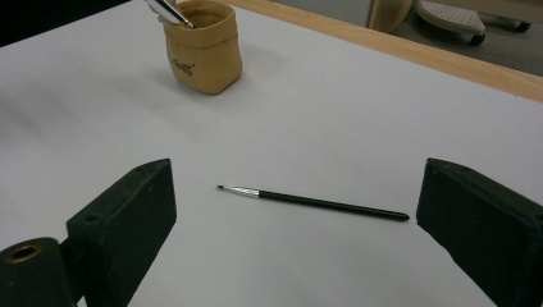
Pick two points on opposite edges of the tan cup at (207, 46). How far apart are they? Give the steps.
Real size ≈ 7.5 cm
Edge pixels: (167, 52), (237, 42)
Apparent size = √((237 - 167)² + (52 - 42)²) = 71 px
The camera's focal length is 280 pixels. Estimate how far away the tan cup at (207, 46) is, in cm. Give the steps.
Depth = focal length · real size / apparent size = 280 · 7.5 / 71 = 29.6 cm
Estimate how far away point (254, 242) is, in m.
0.200
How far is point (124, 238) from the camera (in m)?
0.065
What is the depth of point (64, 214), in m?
0.220
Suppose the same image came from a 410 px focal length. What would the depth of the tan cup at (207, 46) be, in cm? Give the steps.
Depth = focal length · real size / apparent size = 410 · 7.5 / 71 = 43.3 cm
